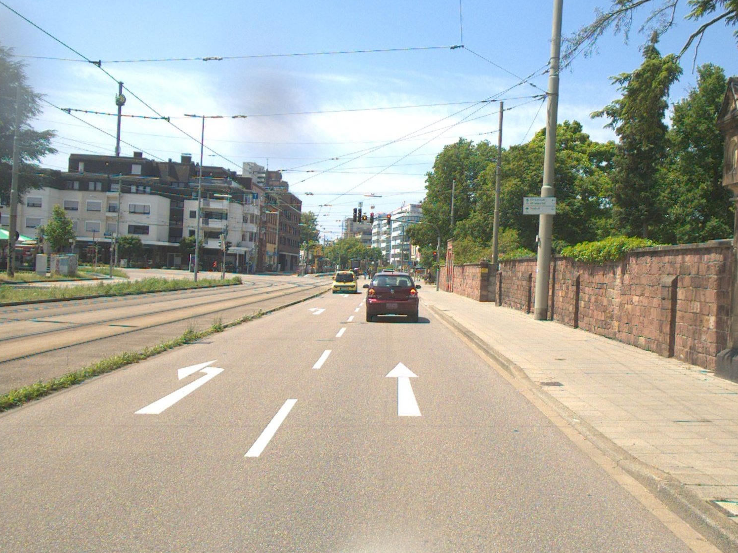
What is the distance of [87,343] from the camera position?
15.3 meters

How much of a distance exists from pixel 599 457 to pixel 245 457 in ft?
9.68

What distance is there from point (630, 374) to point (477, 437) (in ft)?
15.7

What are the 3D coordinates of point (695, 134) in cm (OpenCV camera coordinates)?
(2244, -934, 5359)

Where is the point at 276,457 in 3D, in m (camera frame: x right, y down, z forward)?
(-0.77, 1.43, 6.68)

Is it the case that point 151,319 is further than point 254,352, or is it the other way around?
point 151,319

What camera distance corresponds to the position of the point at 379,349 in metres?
15.5

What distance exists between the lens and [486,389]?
10.4 m

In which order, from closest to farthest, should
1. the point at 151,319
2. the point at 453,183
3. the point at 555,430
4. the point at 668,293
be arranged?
the point at 555,430, the point at 668,293, the point at 151,319, the point at 453,183

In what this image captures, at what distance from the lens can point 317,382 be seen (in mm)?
10913

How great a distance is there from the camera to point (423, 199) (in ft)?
261

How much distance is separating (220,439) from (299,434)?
0.75 metres

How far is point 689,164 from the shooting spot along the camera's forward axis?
54160 millimetres

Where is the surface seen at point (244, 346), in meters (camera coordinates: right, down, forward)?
(-2.46, 1.32, 15.98)

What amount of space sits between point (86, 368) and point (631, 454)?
7.62 metres

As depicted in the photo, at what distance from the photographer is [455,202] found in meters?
74.4

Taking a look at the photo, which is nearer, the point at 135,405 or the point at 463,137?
the point at 135,405

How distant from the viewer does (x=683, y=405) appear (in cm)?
888

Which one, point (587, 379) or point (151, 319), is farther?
point (151, 319)

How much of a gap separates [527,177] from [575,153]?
741 cm

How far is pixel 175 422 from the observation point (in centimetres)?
817

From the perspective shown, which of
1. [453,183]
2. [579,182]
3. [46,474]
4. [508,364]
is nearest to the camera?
[46,474]

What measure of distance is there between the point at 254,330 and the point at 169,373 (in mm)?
8003
